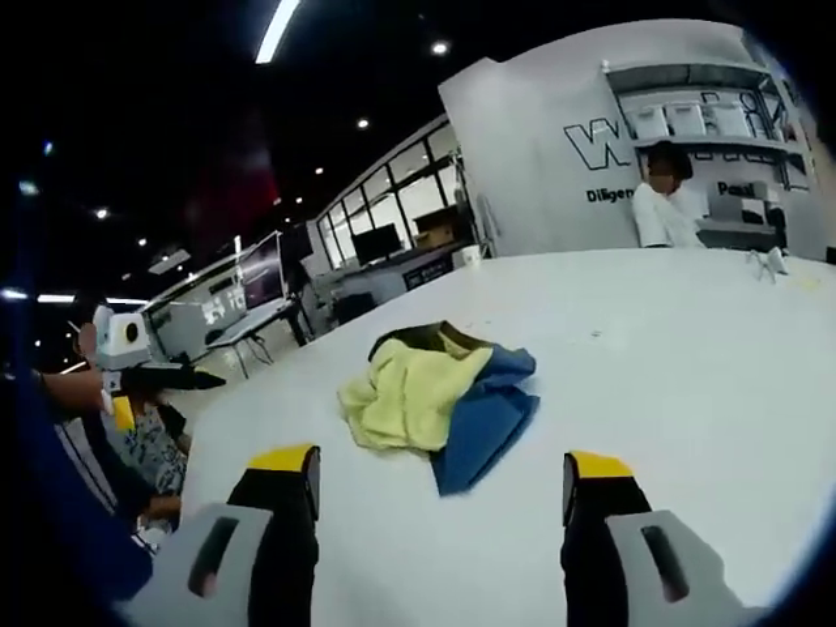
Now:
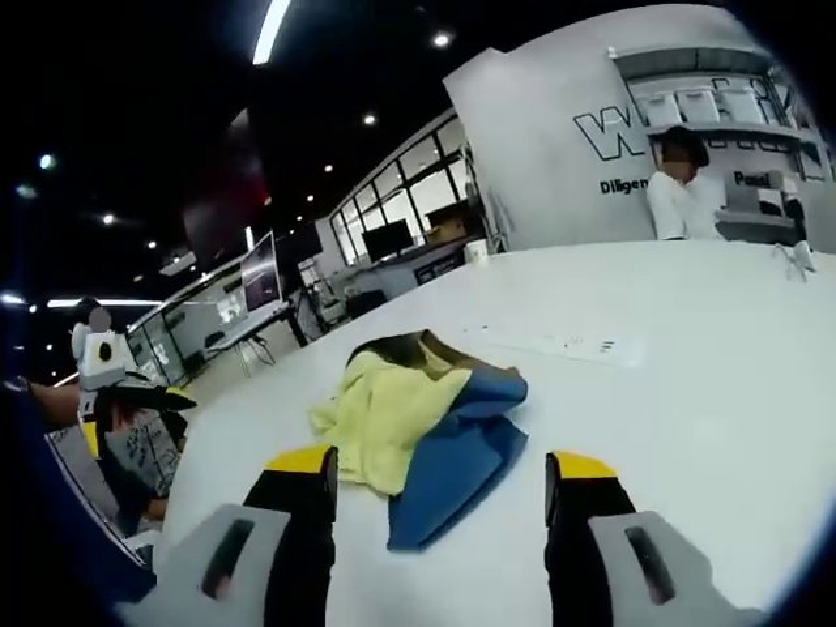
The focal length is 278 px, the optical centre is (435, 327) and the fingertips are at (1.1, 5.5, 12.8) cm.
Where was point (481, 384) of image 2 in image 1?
[500, 360]
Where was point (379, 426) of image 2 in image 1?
[417, 396]
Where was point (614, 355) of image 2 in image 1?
[604, 343]
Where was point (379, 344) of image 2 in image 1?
[402, 333]
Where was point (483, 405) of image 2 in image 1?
[502, 377]
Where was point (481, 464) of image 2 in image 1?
[506, 419]
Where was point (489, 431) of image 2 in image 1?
[509, 396]
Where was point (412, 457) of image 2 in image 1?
[451, 418]
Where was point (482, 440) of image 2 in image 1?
[505, 402]
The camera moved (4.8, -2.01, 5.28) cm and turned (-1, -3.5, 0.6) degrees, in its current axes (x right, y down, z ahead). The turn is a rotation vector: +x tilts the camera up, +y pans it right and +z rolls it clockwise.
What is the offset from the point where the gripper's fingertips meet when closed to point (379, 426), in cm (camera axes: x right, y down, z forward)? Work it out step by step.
Same point in image 1: (417, 396)
Lens distortion: small
Corrected for the turn = (417, 396) rotated by (1, 3.5, -0.6) degrees = (435, 391)
Disparity in x = 435 - 379 = 56 px
Pixels from centre = 435 - 435 = 0 px
Depth = (focal length * move right - pixels from centre * move ahead) / disparity = (278 * 4.8 - 0 * 5.28) / 56 = (1334.4 - 0) / 56 = 1334.4 / 56 = 23.8 cm
Right of the camera ≈ -5.1 cm
Down from the camera ≈ 9.0 cm
Offset = (right, down, depth) - fingertips = (-5.1, 9.0, 23.8) - (1.1, 5.5, 12.8) = (-6.2, 3.5, 11.0) cm
Between the fingers? no
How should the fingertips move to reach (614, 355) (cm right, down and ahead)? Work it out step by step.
Same point in image 1: (604, 343)
Lens distortion: too large to triangulate
Depth by eye ≈ 25.9 cm
Right of the camera ≈ 19.8 cm
Down from the camera ≈ 3.2 cm
Offset = (right, down, depth) - fingertips = (19.8, 3.2, 25.9) - (1.1, 5.5, 12.8) = (18.7, -2.3, 13.1) cm
Between the fingers? no
